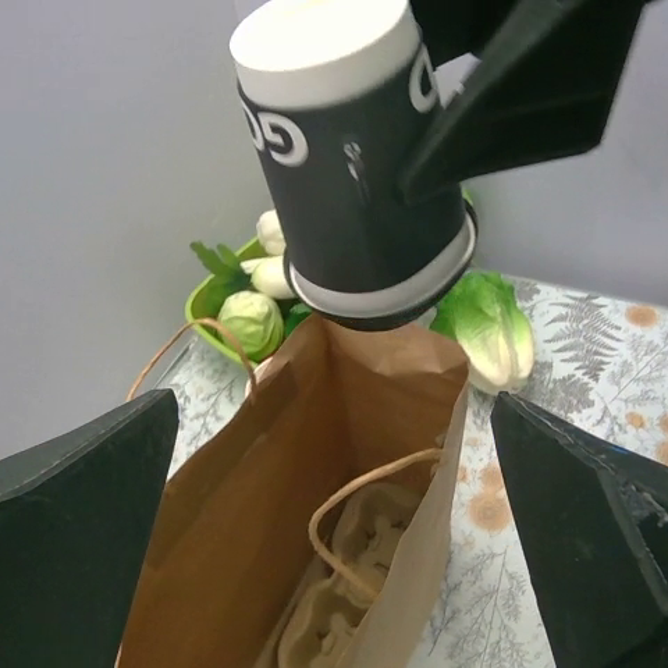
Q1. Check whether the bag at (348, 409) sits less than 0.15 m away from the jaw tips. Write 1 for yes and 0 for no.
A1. 0

